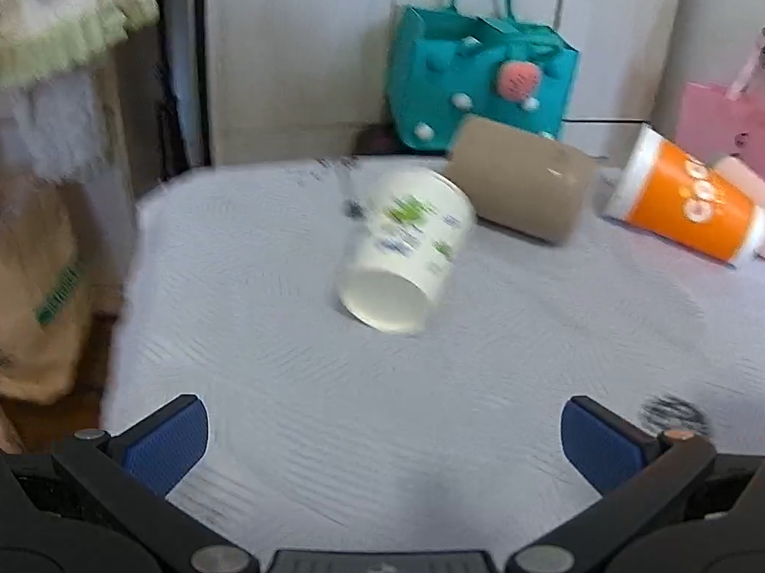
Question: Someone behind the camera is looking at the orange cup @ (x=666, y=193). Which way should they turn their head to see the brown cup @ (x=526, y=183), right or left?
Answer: left

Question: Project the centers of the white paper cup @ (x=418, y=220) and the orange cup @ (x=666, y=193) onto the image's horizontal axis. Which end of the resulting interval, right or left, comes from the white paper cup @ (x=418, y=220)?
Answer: left

